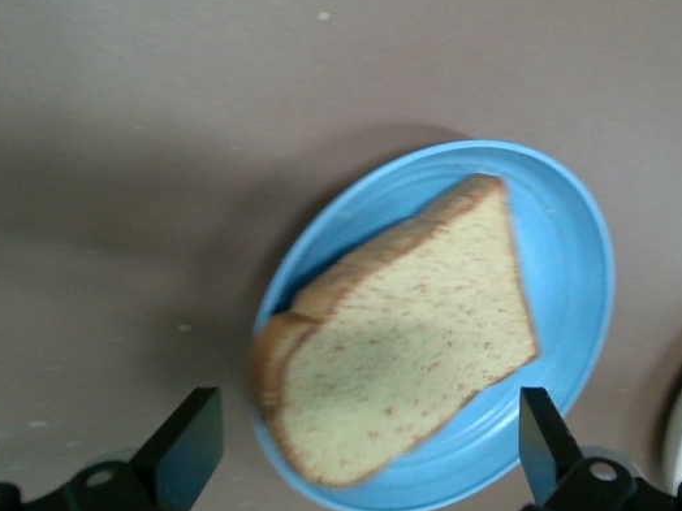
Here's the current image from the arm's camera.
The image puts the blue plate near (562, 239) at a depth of 0.277 m.
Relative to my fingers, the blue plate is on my right.
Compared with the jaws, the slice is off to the right.
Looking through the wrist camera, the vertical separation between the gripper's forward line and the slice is 0.006 m up.
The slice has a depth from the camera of 0.223 m.
